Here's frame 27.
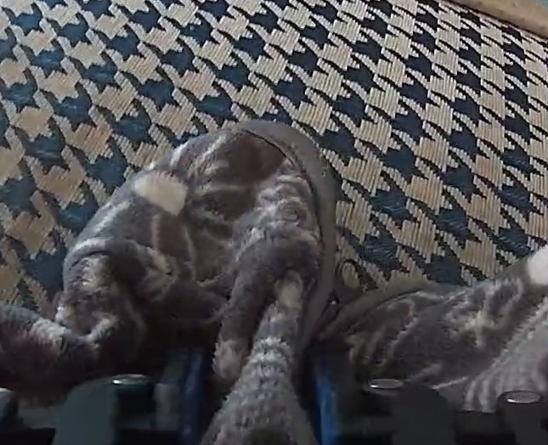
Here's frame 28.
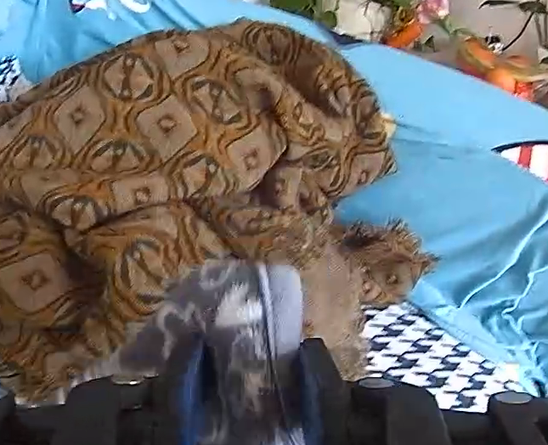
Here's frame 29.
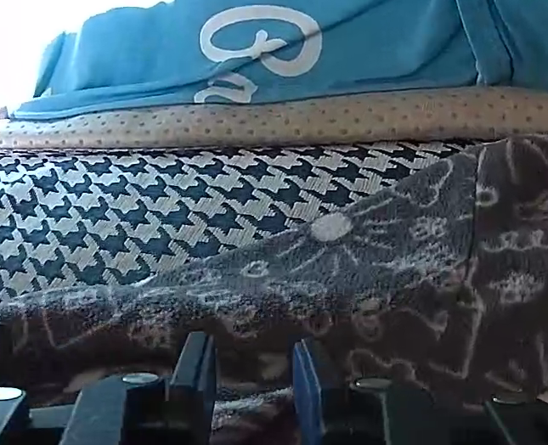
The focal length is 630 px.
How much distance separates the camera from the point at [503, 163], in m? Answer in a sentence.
It's 0.237 m away.

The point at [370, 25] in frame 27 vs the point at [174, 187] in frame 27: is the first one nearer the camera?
no

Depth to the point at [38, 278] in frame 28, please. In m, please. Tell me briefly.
0.281 m or so.

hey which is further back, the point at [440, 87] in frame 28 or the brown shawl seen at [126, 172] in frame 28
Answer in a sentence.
The point at [440, 87] in frame 28 lies farther out.

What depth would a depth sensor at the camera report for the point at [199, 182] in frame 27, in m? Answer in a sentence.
The camera is 0.153 m from the point at [199, 182] in frame 27.

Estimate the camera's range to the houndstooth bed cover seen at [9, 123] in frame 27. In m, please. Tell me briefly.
Maybe 0.219 m.

